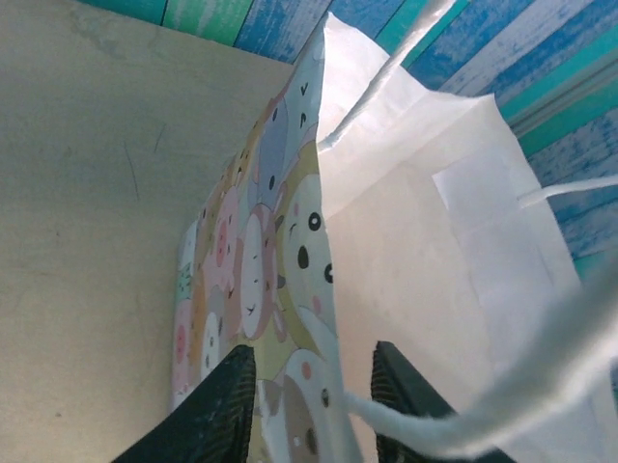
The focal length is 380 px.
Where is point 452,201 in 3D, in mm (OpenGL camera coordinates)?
(84, 18, -223)

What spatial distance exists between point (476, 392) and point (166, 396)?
23.7 centimetres

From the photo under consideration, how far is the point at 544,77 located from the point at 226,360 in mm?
854

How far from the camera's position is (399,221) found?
25.9 centimetres

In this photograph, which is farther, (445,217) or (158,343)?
(158,343)

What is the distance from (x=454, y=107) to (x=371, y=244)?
118 mm

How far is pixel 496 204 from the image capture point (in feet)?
0.65

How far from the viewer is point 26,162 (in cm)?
31.8

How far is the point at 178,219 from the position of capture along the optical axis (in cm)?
36.9

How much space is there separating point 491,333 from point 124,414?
0.884 feet

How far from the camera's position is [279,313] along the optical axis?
123 mm

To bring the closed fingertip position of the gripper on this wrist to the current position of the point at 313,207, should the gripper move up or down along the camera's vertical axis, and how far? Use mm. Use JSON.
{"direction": "up", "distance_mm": 40}

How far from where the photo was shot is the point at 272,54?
54.4 cm

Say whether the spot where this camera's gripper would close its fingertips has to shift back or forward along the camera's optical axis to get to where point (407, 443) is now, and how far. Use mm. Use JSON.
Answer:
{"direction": "back", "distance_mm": 33}

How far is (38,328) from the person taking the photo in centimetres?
28.0

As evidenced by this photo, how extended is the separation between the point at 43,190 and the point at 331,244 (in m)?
0.25

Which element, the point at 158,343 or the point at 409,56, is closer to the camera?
the point at 158,343

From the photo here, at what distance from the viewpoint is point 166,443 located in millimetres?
53

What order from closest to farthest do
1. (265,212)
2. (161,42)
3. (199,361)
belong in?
(265,212) < (199,361) < (161,42)

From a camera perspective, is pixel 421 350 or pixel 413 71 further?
pixel 413 71

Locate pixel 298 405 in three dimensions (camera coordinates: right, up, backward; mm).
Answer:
(-3, -49, -105)

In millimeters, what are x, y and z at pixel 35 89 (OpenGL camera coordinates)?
(-255, 132, -345)

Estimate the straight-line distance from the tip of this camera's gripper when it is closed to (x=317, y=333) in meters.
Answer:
0.008

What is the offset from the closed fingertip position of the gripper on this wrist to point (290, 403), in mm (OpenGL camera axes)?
(-7, -17, -15)

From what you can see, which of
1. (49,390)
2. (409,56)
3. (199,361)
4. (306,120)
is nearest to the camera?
(306,120)

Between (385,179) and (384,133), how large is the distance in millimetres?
64

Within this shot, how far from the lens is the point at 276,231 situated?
13.5cm
